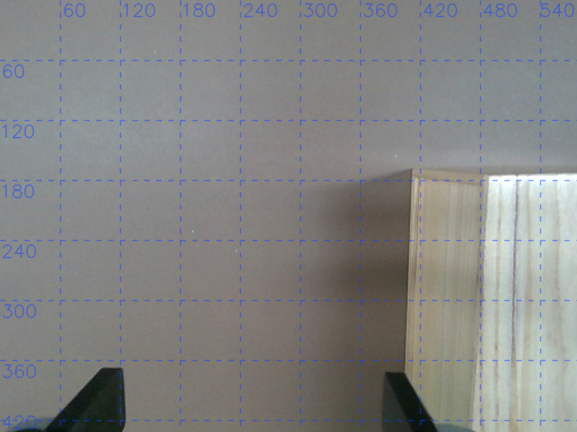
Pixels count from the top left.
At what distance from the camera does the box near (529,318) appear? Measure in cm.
Looks like 43.5 centimetres.
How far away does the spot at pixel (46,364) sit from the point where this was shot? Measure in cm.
It's 62.9 centimetres away.
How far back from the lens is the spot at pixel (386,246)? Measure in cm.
The camera is 63.7 centimetres from the spot at pixel (386,246).
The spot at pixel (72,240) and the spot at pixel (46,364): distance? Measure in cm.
19.2 centimetres or so.
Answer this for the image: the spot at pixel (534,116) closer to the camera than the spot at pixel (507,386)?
nope
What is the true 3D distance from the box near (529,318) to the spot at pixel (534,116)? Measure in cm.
Approximately 32.7 centimetres.
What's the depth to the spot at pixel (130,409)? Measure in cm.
That's 64.5 centimetres.
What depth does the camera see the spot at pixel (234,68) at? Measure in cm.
It's 59.5 centimetres away.
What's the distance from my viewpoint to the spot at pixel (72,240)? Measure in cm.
Roughly 61.0 centimetres from the viewpoint.
